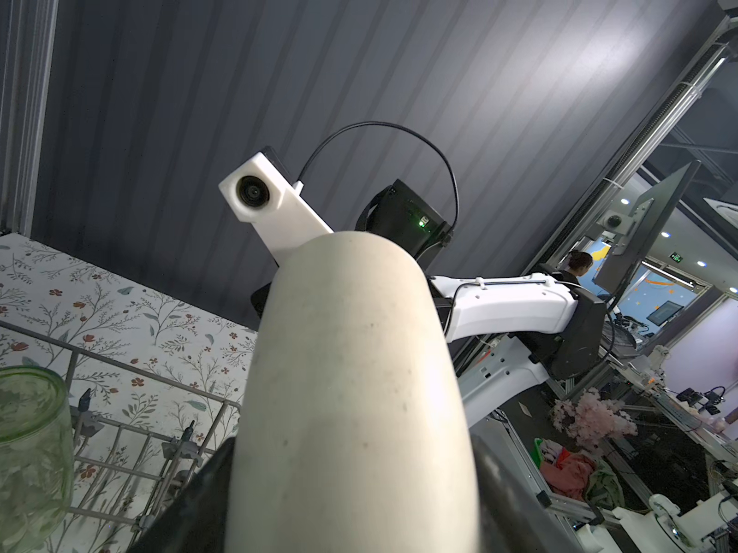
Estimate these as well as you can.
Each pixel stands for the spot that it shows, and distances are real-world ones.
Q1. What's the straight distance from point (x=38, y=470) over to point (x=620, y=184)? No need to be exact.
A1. 37 inches

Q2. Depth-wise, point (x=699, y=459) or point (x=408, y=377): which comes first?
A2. point (x=408, y=377)

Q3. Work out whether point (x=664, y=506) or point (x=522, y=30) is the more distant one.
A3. point (x=664, y=506)

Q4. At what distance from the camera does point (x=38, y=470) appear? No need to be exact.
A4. 9 inches

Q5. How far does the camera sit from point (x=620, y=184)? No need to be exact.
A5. 27 inches

